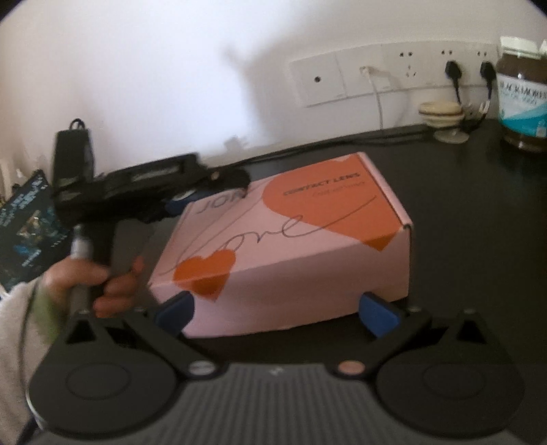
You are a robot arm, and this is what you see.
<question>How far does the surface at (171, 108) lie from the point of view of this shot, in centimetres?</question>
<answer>About 47.0 centimetres.</answer>
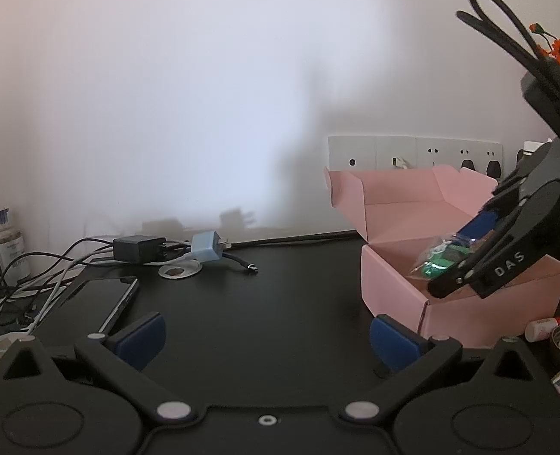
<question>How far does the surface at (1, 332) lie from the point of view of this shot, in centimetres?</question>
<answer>About 25.6 centimetres.</answer>
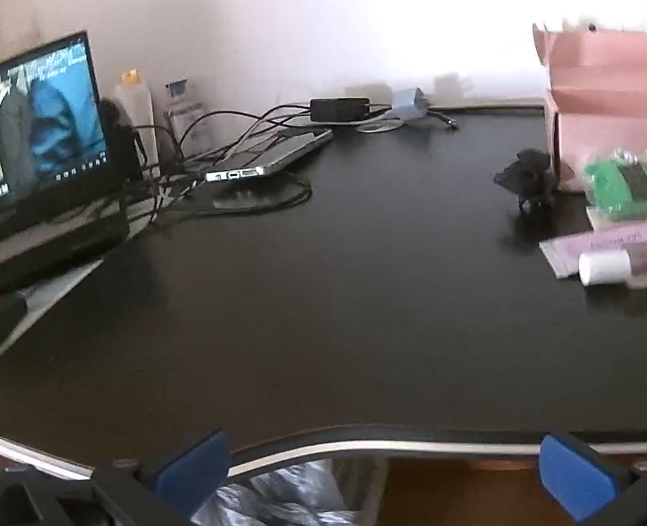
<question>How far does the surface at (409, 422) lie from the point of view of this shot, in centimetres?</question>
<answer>About 16.1 centimetres.</answer>
